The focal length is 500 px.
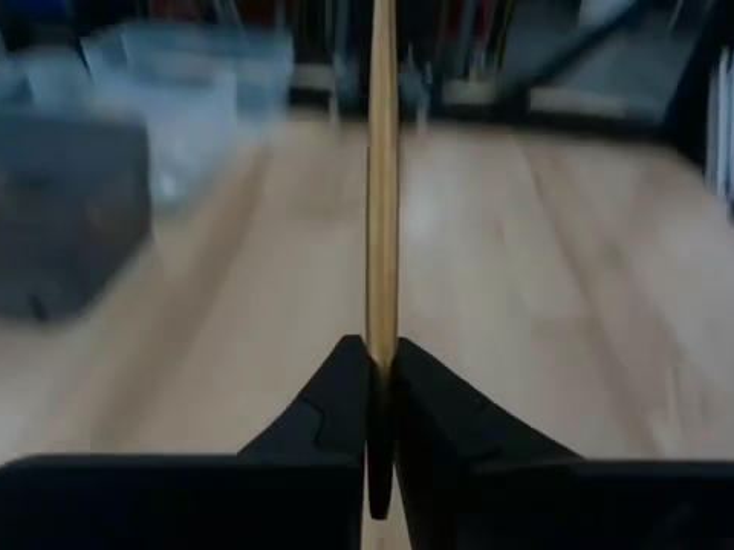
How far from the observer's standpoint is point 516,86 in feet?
2.030

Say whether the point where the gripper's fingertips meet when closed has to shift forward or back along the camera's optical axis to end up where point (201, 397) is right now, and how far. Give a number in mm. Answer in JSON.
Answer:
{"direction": "forward", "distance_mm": 139}

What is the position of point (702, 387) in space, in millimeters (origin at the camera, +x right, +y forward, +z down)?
(193, 294, 65)

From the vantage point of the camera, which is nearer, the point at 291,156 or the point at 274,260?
the point at 274,260

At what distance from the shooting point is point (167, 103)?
1.625 feet

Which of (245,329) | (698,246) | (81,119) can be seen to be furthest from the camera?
(698,246)

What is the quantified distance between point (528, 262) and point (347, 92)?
353mm

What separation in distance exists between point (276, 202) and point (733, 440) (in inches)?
13.65

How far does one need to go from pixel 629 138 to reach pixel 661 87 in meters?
0.070

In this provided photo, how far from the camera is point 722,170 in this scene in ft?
1.798

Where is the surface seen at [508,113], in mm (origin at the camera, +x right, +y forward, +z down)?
(175, 627, -201)

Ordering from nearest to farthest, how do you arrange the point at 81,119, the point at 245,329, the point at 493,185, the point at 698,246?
the point at 245,329, the point at 81,119, the point at 698,246, the point at 493,185

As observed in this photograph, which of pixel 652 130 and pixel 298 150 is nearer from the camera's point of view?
pixel 298 150

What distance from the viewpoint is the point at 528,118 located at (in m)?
0.627

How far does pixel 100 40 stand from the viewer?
509 millimetres

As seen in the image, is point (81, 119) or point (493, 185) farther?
point (493, 185)

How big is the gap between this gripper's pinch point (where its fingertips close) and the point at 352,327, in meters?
0.195

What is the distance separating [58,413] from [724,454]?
33.1cm

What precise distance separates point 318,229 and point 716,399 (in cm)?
27.9

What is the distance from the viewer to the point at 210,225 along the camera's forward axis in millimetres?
385

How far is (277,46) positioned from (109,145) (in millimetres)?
323

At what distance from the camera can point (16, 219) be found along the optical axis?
36.6 centimetres

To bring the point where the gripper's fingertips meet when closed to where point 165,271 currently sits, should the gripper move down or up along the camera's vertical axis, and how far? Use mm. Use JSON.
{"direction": "up", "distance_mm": 23}

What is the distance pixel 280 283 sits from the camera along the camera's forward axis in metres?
0.333

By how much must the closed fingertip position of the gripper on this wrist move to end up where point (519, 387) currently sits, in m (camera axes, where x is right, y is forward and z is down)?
(0.081, 0.170, 0.043)

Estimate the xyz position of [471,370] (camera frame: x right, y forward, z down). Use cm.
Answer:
(5.9, 28.6, 5.5)

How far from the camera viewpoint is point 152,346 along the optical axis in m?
0.274
